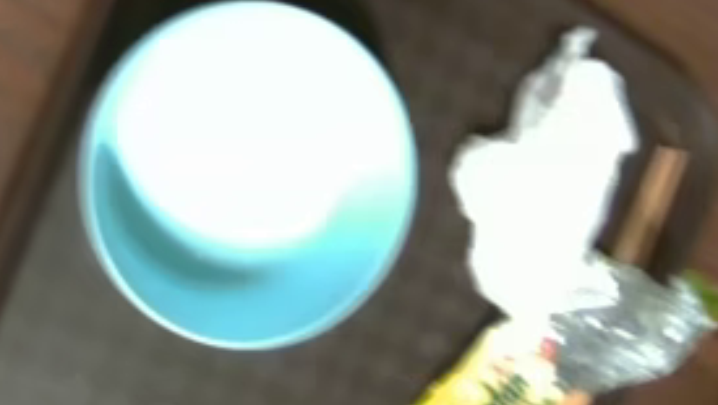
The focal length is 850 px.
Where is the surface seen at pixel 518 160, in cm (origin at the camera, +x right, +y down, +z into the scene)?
(6.5, -1.7, 37.1)

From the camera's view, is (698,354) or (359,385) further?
(698,354)

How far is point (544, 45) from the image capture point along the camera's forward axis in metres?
0.398

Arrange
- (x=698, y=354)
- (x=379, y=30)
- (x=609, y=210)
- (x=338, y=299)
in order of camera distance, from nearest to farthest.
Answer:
(x=338, y=299) < (x=379, y=30) < (x=609, y=210) < (x=698, y=354)

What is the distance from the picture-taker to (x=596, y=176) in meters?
0.394

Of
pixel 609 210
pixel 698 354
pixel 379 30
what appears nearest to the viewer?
pixel 379 30

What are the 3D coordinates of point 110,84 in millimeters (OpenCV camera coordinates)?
(-82, -39, 275)

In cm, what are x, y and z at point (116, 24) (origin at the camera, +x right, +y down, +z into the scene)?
(-9.1, -6.6, 31.3)

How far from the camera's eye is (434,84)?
0.376 meters

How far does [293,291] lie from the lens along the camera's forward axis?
32.6 centimetres

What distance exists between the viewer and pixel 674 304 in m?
0.373

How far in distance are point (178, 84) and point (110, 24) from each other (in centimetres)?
3.4

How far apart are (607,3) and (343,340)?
198 millimetres

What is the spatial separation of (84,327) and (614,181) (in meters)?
0.255

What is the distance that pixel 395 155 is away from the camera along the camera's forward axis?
0.319 metres

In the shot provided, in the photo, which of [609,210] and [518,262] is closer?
[518,262]

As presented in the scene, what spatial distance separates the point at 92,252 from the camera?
317 millimetres

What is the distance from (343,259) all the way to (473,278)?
0.289 feet

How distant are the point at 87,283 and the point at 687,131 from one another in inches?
11.56

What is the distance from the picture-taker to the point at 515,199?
376mm

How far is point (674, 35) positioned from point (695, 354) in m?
0.163

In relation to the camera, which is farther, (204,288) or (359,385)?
(359,385)

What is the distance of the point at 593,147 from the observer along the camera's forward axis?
1.285 feet
